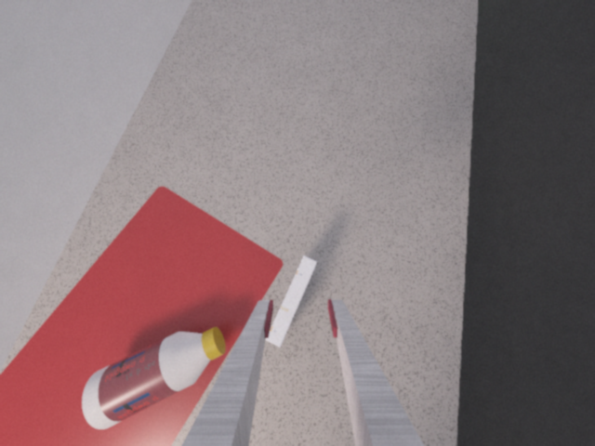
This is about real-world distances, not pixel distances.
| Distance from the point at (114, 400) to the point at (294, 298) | 19 cm |
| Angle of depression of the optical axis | 74° |
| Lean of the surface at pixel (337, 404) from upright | 90° |
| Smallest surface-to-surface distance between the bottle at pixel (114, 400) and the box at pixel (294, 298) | 5 cm |
